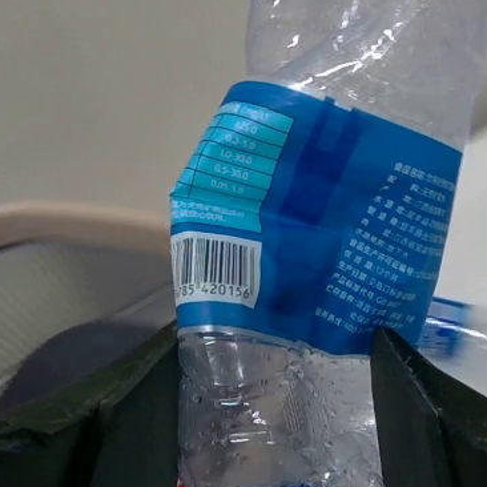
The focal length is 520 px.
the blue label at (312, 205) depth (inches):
5.3
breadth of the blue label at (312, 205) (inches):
2.9
